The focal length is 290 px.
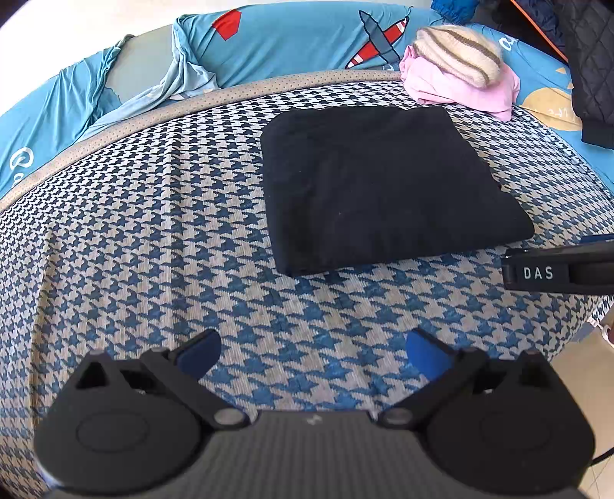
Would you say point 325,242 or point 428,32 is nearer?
point 325,242

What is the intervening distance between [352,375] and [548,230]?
276 millimetres

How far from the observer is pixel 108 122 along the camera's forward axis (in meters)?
0.360

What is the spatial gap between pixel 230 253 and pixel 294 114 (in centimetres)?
18.4

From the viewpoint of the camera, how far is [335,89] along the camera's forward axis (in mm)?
425

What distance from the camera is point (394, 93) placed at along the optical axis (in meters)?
0.421

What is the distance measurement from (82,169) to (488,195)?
0.570 metres

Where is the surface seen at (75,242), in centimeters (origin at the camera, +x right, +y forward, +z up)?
(-29.1, 25.9, 2.8)

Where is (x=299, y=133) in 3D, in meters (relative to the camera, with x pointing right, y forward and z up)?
(-0.015, 0.289, 0.144)

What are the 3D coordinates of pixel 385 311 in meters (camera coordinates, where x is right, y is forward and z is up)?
(0.053, 0.207, -0.034)

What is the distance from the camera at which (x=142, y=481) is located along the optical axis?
0.035 metres

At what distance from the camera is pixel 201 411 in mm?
61

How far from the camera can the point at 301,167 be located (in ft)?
0.872

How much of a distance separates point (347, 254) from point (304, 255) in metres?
0.031

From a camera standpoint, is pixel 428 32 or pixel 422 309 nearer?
pixel 422 309

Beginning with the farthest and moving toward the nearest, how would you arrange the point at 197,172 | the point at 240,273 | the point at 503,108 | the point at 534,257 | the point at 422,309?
the point at 503,108
the point at 197,172
the point at 240,273
the point at 422,309
the point at 534,257

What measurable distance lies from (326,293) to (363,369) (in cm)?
6.3

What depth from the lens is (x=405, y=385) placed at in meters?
0.178

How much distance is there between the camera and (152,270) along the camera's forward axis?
23.5 centimetres

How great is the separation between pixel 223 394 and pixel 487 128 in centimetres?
50.2

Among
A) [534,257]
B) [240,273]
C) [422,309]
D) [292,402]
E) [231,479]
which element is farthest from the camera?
[240,273]

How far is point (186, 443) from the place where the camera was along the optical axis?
1.89 inches

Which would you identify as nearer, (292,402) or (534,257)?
(534,257)
